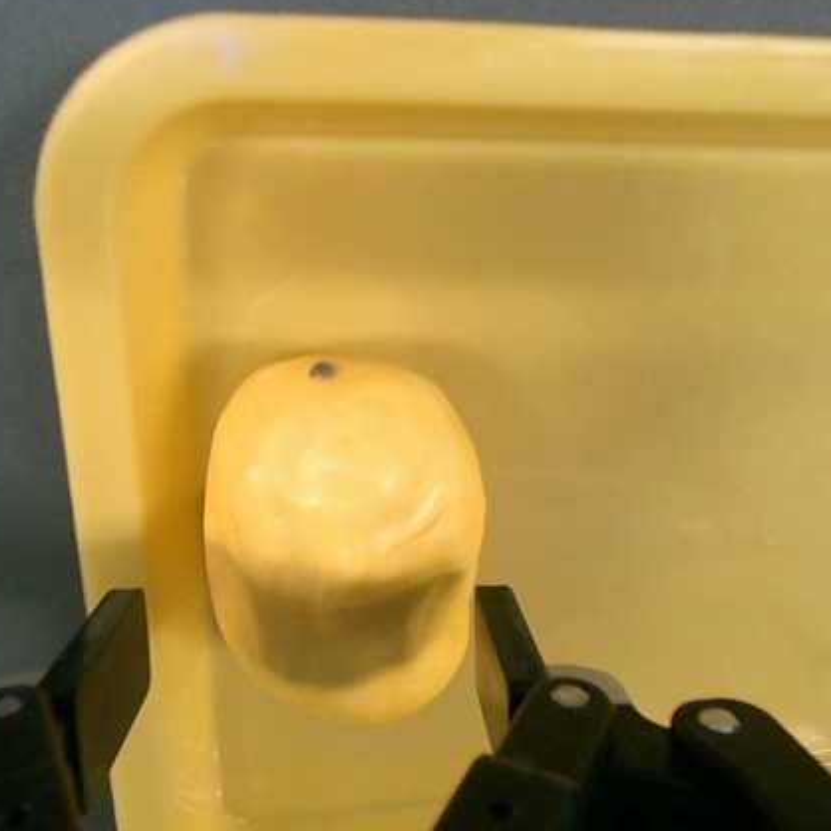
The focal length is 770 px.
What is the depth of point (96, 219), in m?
0.14
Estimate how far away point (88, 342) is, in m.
0.15
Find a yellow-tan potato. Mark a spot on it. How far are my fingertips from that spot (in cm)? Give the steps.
Where the fingertips would meet: pixel (311, 653), depth ≈ 16.4 cm
Yellow-tan potato: pixel (344, 535), depth ≈ 14.7 cm
Ahead = object depth − fingertip depth = 14.7 − 16.4 = -1.7 cm
Right of the fingertips ≈ 0.7 cm
Down from the fingertips ≈ -2.9 cm
Distance = √(ahead² + right² + down²) = √((-1.7)² + 0.7² + (-2.9)²) = 3.4 cm
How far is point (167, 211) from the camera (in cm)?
16.1
